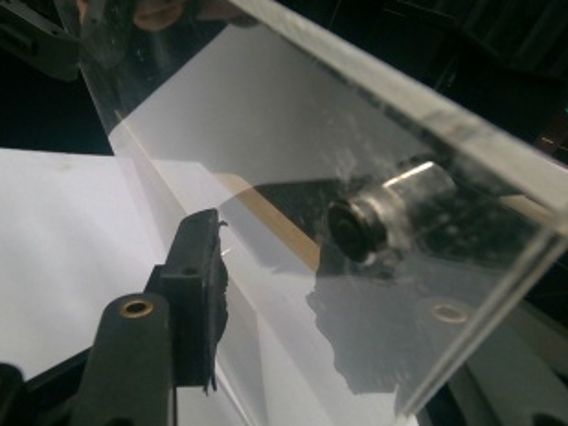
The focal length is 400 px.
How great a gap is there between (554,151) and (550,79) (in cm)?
28.5

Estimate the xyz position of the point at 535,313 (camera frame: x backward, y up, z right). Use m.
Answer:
(-1.598, -0.377, 0.939)

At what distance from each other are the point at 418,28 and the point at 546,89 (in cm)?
52.2

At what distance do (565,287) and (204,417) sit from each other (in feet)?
6.12

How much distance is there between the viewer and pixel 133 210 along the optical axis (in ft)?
1.67

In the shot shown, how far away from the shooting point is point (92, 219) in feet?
1.49

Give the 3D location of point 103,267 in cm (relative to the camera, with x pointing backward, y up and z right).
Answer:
(-39.7, -5.6, -18.7)

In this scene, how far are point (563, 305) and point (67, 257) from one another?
195.8cm

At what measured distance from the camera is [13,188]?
0.44 m

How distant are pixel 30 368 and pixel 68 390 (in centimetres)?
27.9

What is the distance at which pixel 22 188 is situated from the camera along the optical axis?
445mm

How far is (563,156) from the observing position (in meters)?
1.49

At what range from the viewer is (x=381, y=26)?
1.57 m

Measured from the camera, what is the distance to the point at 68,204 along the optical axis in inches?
18.10

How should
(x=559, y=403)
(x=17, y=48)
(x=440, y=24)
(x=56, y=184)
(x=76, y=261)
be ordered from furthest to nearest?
1. (x=440, y=24)
2. (x=56, y=184)
3. (x=76, y=261)
4. (x=17, y=48)
5. (x=559, y=403)

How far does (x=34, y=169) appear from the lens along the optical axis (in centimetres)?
48.7

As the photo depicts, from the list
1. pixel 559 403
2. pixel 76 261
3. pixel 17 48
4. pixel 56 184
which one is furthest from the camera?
pixel 56 184

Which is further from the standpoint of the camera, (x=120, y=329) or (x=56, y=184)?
(x=56, y=184)

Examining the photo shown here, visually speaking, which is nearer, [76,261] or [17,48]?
[17,48]

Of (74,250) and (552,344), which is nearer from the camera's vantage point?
(74,250)

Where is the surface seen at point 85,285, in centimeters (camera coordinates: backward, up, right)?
(-36.6, -7.0, -19.1)

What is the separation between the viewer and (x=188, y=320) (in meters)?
0.07

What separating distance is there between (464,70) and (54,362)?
6.112 ft
